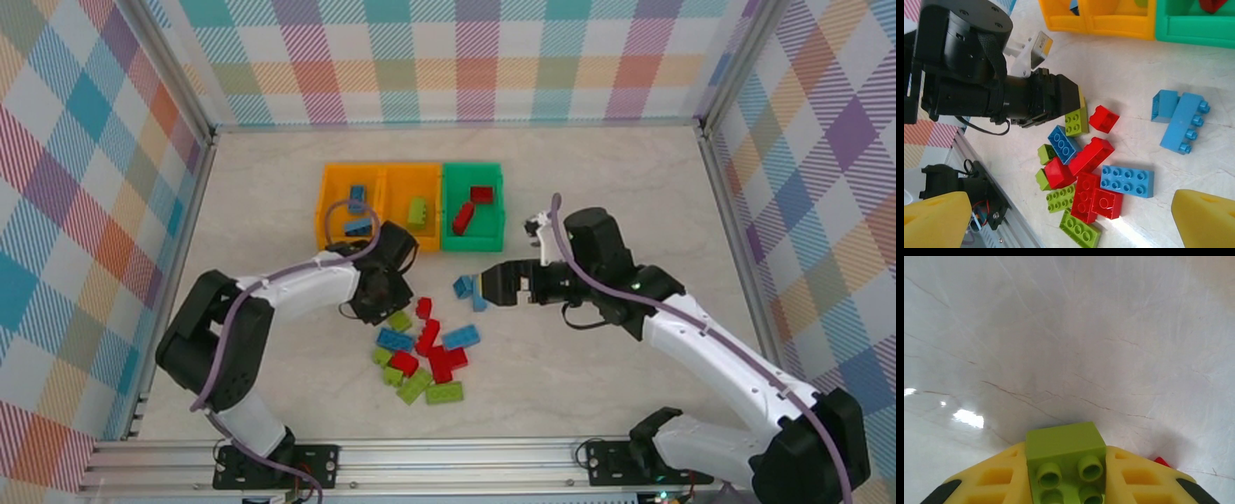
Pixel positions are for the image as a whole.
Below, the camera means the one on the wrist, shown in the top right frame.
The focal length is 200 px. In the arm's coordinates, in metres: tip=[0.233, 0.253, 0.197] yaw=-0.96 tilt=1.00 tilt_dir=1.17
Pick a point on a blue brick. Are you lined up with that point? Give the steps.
Blue brick: pixel (1061, 142)
Going straight down, the gripper lands at: (1174, 196)
Gap right in the picture ≈ -0.155 m
Gap up in the picture ≈ 0.086 m
Picture right, in the arm's axes = (cos(yaw), sin(yaw)) = (cos(-0.96), sin(-0.96)) = (0.574, -0.819)
Picture up, in the arm's axes = (-sin(yaw), cos(yaw)) = (0.819, 0.574)
Move = gap right · picture right + gap up · picture up = -0.155 · (0.574, -0.819) + 0.086 · (0.819, 0.574) = (-0.019, 0.176) m
New position = tip + move = (0.233, 0.253) + (-0.019, 0.176) = (0.214, 0.429) m
Length of the move = √((-0.019)² + 0.176²) = 0.177 m
Lined up (within 0.02 m)? 0.177 ≥ 0.02, so no
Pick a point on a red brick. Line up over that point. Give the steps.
Red brick: pixel (1104, 119)
Going straight down, the gripper lands at: (1174, 196)
Gap right in the picture ≈ -0.065 m
Gap up in the picture ≈ 0.101 m
Picture right, in the arm's axes = (cos(yaw), sin(yaw)) = (cos(-0.96), sin(-0.96)) = (0.574, -0.819)
Picture up, in the arm's axes = (-sin(yaw), cos(yaw)) = (0.819, 0.574)
Move = gap right · picture right + gap up · picture up = -0.065 · (0.574, -0.819) + 0.101 · (0.819, 0.574) = (0.045, 0.111) m
New position = tip + move = (0.233, 0.253) + (0.045, 0.111) = (0.278, 0.364) m
Length of the move = √(0.045² + 0.111²) = 0.120 m
Lined up already (within 0.02 m)? 0.120 ≥ 0.02, so no
